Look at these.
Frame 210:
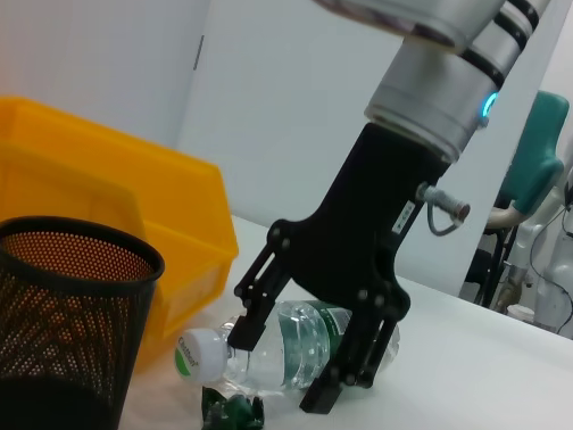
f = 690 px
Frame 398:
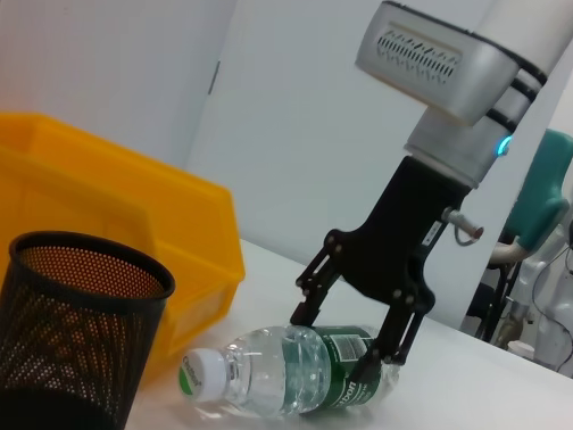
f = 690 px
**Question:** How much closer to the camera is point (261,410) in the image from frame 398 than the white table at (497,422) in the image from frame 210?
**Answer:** 0.077 m

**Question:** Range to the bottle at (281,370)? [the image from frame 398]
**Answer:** 0.453 m

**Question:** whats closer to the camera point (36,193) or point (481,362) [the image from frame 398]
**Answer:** point (36,193)

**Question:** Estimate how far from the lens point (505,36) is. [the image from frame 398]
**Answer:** 0.416 m

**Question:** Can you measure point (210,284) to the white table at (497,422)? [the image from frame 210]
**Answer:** 0.243 m

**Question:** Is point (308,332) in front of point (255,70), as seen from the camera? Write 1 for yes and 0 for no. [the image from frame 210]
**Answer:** 1

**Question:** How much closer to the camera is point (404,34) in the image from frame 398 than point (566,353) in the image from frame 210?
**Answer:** 0.325 m

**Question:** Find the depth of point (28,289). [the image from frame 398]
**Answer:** 0.315 m

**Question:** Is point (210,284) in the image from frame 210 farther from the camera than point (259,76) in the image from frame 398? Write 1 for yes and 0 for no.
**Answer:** 0

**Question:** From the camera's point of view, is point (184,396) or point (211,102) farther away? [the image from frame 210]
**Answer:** point (211,102)

